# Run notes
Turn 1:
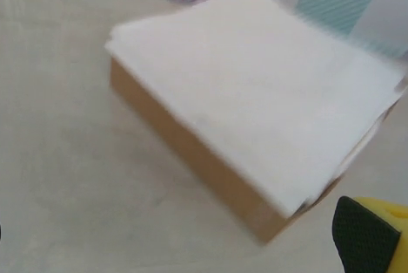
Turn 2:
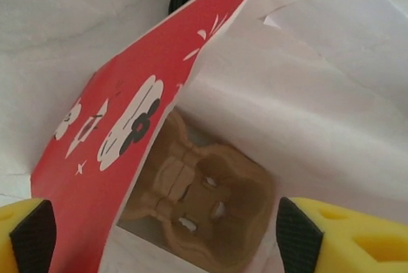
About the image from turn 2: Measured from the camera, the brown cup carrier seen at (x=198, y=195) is 34.2 cm away.
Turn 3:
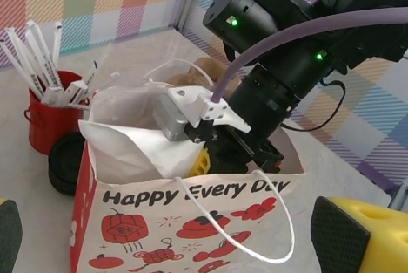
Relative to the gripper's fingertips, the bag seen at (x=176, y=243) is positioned 1.5 cm right, 23.8 cm down and 18.6 cm forward.
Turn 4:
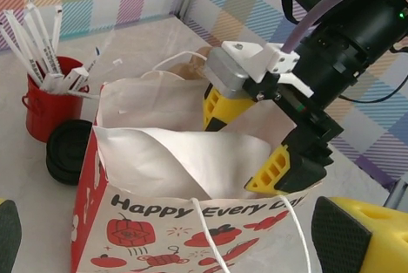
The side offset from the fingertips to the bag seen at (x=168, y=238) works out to 0.5 cm right.
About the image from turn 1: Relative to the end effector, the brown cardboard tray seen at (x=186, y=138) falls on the right.
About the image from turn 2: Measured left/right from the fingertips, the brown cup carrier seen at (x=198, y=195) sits 3.6 cm right.
